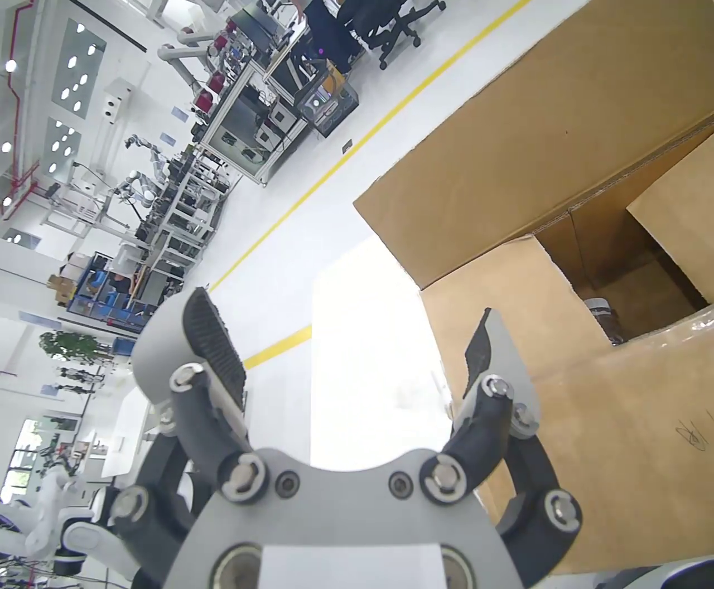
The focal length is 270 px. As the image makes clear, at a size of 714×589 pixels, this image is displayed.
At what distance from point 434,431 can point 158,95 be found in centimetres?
640.9

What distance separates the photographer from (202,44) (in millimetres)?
2703

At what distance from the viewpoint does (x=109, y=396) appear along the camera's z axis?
446.5 cm

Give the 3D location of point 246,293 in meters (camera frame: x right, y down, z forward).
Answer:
(-0.994, -0.030, 2.595)

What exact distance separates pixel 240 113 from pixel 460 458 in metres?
3.745

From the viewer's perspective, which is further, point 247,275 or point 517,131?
point 247,275

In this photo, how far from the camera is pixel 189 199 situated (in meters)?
4.245

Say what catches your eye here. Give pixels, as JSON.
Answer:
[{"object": "jar", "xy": [604, 321]}]

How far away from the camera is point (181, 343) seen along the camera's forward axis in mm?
89

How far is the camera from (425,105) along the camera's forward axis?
1.697 meters

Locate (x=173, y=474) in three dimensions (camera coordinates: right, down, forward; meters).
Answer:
(-0.049, 0.050, 0.071)

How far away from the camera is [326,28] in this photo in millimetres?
2496

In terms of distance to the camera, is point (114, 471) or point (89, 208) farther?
point (89, 208)

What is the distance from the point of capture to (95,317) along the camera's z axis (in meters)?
4.357

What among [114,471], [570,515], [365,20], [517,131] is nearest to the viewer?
[570,515]

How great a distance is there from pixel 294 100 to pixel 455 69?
149.1 centimetres

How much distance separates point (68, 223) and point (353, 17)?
5.003m

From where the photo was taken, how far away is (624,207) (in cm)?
22.6
